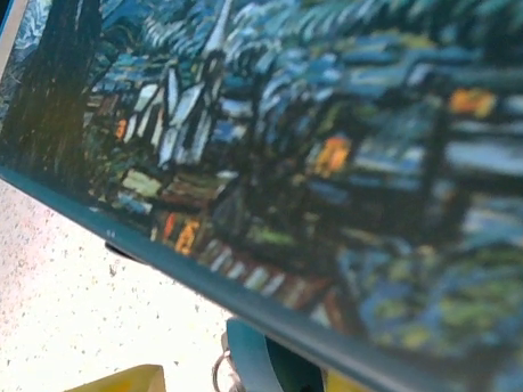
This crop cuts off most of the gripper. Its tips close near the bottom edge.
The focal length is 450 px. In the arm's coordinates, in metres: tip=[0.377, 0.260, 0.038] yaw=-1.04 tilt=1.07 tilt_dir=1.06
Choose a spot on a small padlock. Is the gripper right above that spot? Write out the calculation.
Small padlock: pixel (271, 370)
Going straight down, the gripper lands at: (267, 387)
Gap right in the image ~ 0.002 m
Gap up in the image ~ 0.003 m
Image right, in the arm's axes = (cos(yaw), sin(yaw)) = (cos(-1.04), sin(-1.04)) = (0.506, -0.862)
Image up, in the arm's axes = (-sin(yaw), cos(yaw)) = (0.862, 0.506)
Move = gap right * image right + gap up * image up = 0.002 * (0.506, -0.862) + 0.003 * (0.862, 0.506) = (0.004, 0.000) m
Target = tip + move = (0.377, 0.260) + (0.004, 0.000) = (0.381, 0.260) m
Length of the move = sqrt(0.004**2 + 0.000**2) = 0.004 m
Lined up (within 0.02 m)? 0.004 < 0.02, so yes
